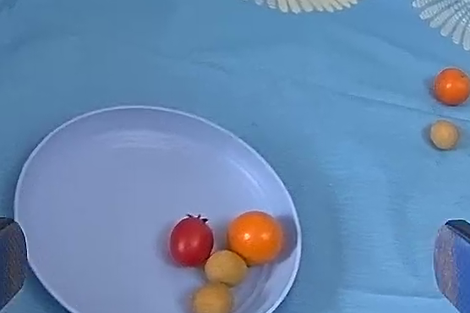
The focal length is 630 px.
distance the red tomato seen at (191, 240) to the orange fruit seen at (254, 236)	4.2 cm.
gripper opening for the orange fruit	4.0 cm.
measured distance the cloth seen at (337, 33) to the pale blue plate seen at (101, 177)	31.8 cm.
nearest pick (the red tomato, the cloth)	The red tomato.
